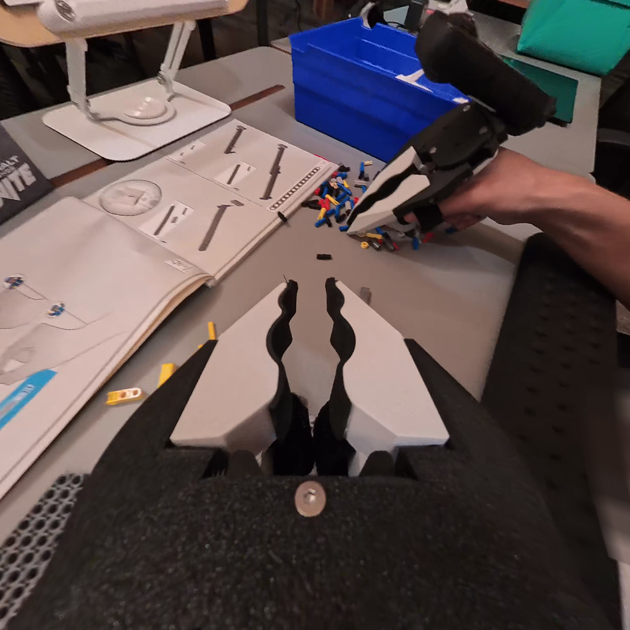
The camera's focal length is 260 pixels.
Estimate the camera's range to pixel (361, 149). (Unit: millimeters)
425 millimeters
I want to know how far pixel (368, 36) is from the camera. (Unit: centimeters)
47.2 centimeters
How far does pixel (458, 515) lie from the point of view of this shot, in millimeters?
47 millimeters
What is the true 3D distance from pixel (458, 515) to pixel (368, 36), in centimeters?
68.6 centimeters
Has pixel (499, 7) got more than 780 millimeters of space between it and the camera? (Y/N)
Y
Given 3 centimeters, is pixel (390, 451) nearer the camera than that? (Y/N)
N
